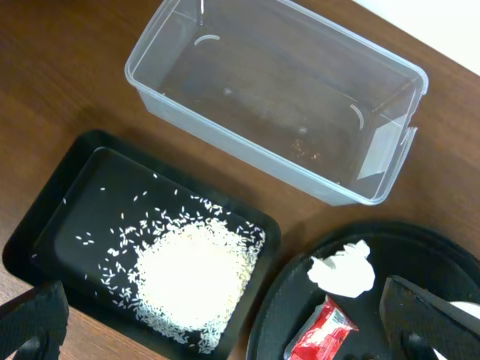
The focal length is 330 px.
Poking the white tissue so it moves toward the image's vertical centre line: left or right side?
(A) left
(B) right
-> B
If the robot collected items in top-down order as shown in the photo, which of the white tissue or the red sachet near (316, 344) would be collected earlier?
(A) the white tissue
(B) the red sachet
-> A
